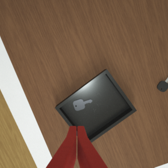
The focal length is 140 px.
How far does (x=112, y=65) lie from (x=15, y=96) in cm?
25.1

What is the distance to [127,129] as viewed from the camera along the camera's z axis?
35.5 centimetres

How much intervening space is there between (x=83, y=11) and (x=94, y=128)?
0.931ft

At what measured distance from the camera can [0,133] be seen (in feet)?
2.305

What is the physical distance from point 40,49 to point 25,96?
121mm

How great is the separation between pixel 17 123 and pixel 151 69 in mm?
358

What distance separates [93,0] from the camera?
315 mm

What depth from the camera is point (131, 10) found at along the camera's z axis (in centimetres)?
32.2

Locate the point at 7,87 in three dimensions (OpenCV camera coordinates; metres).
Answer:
(-0.190, 0.008, 0.328)

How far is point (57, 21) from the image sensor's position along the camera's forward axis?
31.6cm

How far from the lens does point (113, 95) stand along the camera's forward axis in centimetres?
33.9

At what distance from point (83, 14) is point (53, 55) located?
0.117m

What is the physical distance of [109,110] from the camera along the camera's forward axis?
13.52 inches

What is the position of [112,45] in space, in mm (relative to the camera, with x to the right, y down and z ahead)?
(68, -91, 329)

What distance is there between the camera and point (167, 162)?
0.370 meters

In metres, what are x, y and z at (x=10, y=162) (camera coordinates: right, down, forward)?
(-0.384, 0.410, 0.690)

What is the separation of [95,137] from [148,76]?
0.646 feet

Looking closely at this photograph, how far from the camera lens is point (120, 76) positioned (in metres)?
0.338
